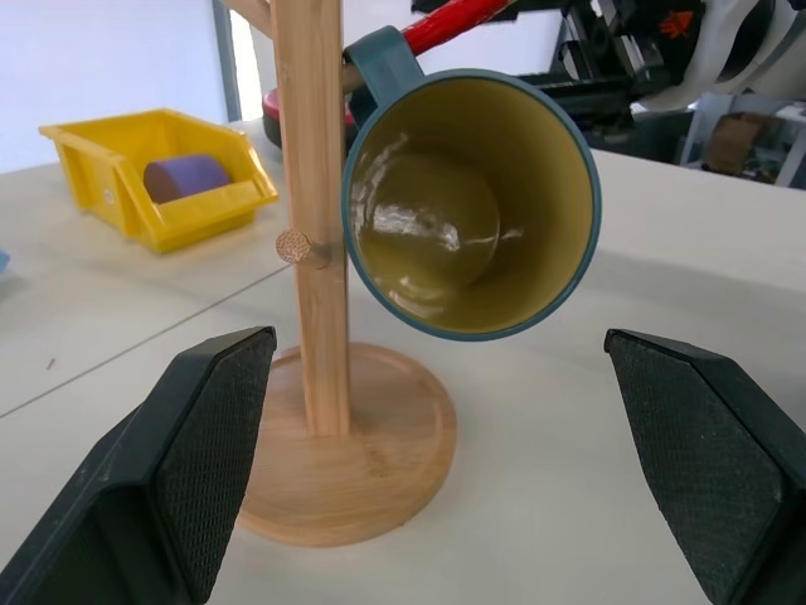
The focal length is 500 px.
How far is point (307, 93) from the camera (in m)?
0.16
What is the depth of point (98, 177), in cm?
41.7
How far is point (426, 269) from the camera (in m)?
0.19
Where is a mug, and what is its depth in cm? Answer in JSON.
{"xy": [472, 208], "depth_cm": 19.1}
